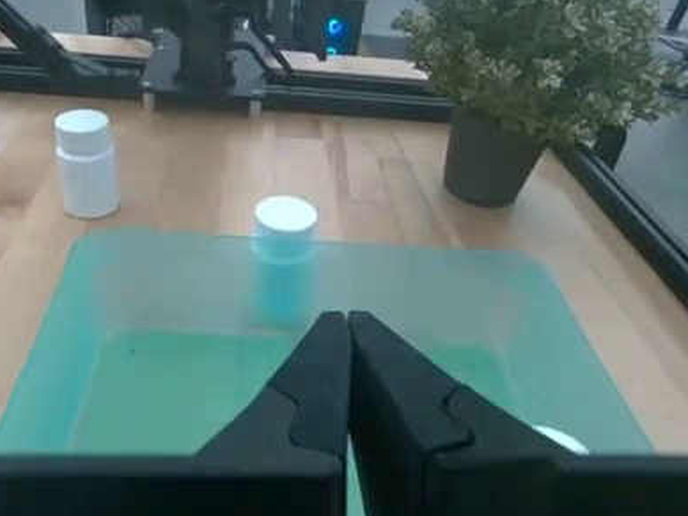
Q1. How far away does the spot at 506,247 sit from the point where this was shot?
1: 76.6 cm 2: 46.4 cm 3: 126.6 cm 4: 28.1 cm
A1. 2: 46.4 cm

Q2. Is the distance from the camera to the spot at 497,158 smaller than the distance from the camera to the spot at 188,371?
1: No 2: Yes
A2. 1: No

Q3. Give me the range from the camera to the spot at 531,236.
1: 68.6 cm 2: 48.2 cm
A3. 2: 48.2 cm

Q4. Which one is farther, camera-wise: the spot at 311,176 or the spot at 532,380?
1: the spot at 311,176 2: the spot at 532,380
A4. 1: the spot at 311,176

